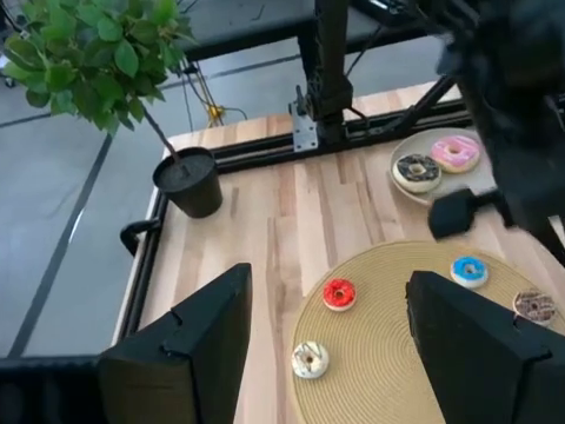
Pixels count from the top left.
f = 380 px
<question>As seen in the photo, which lies farther from the camera: the spot at pixel [496, 264] or the spot at pixel [379, 145]?</question>
<answer>The spot at pixel [379, 145]</answer>
<question>I'm wondering how far the spot at pixel [245, 210] is from the spot at pixel [379, 145]. (in mm)</question>
<answer>305 mm</answer>
<question>I'd like to know the distance between the spot at pixel [496, 264] and the spot at pixel [512, 18]. (in mm)</question>
<answer>402 mm</answer>
<question>Looking at this photo, what's the depth of the spot at pixel [166, 339]? (in mm)</question>
<answer>63 mm</answer>
<question>Calculate the distance from the spot at pixel [405, 204] to the spot at pixel [118, 275]. (in mm)</question>
<answer>1628 mm</answer>
<question>From where the camera sits, does the spot at pixel [118, 275] lie nearer than the spot at pixel [512, 18]? (Y/N)</question>
<answer>N</answer>
<question>Report the depth value at the spot at pixel [245, 210]. (in mm)</question>
<answer>745 mm</answer>
<question>Please verify whether the lens is less than 920 mm from the spot at pixel [405, 204]. (Y/N)</question>
<answer>Y</answer>
